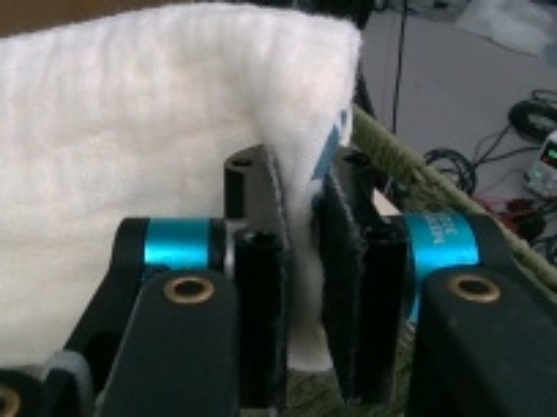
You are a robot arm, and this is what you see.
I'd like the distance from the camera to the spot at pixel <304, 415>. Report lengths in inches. 11.7 in
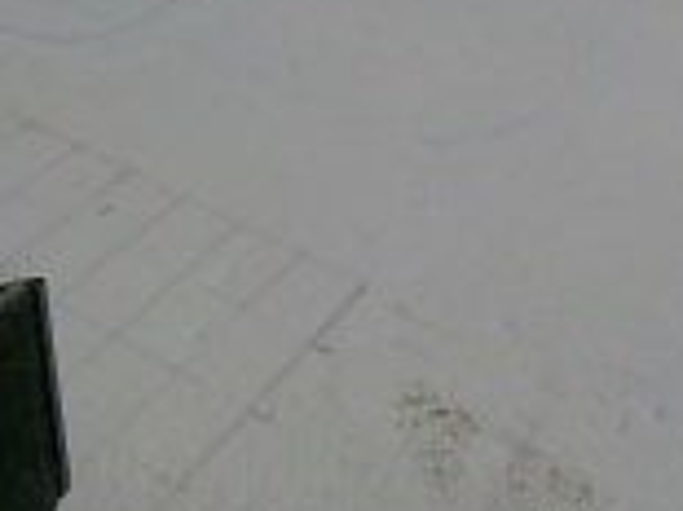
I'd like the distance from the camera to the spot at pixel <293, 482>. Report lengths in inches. 7.7 in
